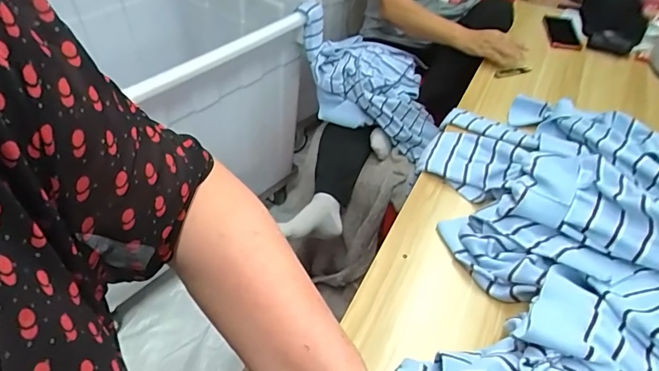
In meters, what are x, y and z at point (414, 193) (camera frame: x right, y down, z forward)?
(0.142, 0.013, 0.750)

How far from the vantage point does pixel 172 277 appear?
55.07 inches

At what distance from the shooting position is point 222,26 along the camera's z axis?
1.49m

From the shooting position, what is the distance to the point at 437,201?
2.445 ft

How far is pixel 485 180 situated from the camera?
75.1 centimetres

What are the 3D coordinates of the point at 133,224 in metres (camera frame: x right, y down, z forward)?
(-0.107, 0.022, 0.247)

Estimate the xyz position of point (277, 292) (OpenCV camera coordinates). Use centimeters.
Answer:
(-3.0, 6.2, 26.0)

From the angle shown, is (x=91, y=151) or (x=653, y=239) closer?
(x=91, y=151)

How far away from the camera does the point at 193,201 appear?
0.978 ft

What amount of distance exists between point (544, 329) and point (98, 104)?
18.88 inches

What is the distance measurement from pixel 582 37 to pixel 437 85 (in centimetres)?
37.0

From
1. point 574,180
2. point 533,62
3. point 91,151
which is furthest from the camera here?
point 533,62

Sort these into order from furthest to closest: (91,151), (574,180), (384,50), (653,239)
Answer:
1. (384,50)
2. (574,180)
3. (653,239)
4. (91,151)

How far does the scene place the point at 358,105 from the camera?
113.8 cm

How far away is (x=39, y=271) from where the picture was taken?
0.19 m

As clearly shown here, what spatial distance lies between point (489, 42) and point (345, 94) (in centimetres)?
35.7

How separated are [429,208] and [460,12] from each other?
737 mm

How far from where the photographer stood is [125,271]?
281mm

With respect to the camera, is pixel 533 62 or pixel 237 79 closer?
pixel 533 62

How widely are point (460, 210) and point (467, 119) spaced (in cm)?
24.2

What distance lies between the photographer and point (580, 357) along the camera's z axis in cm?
47.4

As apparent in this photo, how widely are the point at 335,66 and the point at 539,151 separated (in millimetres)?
562

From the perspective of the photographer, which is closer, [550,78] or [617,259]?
[617,259]
